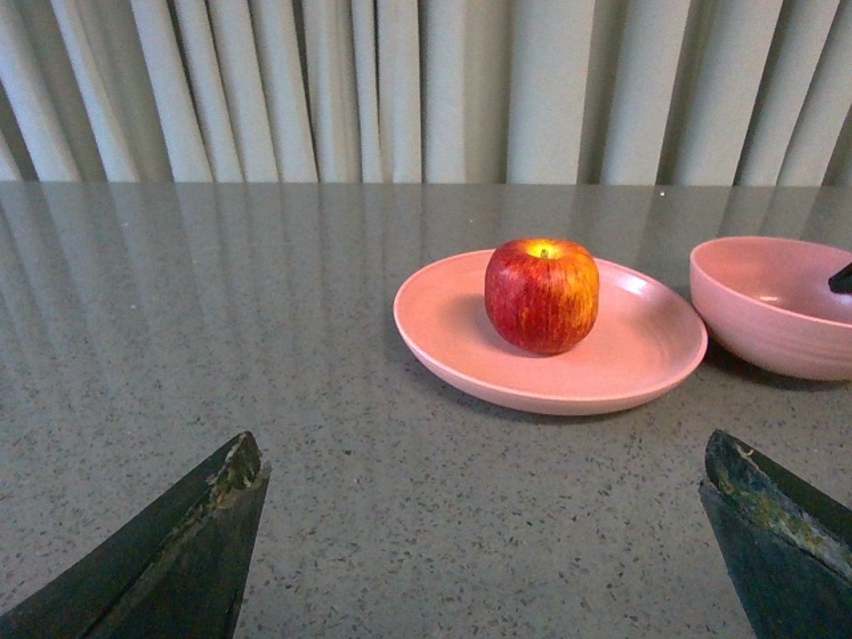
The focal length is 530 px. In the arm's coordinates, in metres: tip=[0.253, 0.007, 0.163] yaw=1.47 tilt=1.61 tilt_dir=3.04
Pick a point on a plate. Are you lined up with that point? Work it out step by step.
Plate: at (638, 361)
Where the gripper would land, going straight down: below the picture
Gap right in the picture ≈ 0.124 m
Gap up in the picture ≈ 0.195 m
Picture right, in the arm's axes = (cos(yaw), sin(yaw)) = (cos(1.47), sin(1.47)) = (0.101, 0.995)
Picture up, in the arm's axes = (-sin(yaw), cos(yaw)) = (-0.995, 0.101)
Move = gap right · picture right + gap up · picture up = 0.124 · (0.101, 0.995) + 0.195 · (-0.995, 0.101) = (-0.182, 0.143) m
Goal = tip + move = (0.253, 0.007) + (-0.182, 0.143) = (0.071, 0.150) m
Distance to move = √((-0.182)² + 0.143²) = 0.231 m
Lined up (within 0.02 m)? 0.231 ≥ 0.02, so no
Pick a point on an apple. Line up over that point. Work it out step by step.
Apple: at (541, 294)
Where the gripper would land, going straight down: below the picture
Gap right in the picture ≈ 0.057 m
Gap up in the picture ≈ 0.189 m
Picture right, in the arm's axes = (cos(yaw), sin(yaw)) = (cos(1.47), sin(1.47)) = (0.101, 0.995)
Picture up, in the arm's axes = (-sin(yaw), cos(yaw)) = (-0.995, 0.101)
Move = gap right · picture right + gap up · picture up = 0.057 · (0.101, 0.995) + 0.189 · (-0.995, 0.101) = (-0.182, 0.076) m
Goal = tip + move = (0.253, 0.007) + (-0.182, 0.076) = (0.071, 0.083) m
Distance to move = √((-0.182)² + 0.076²) = 0.197 m
Lined up already (within 0.02 m)? 0.197 ≥ 0.02, so no
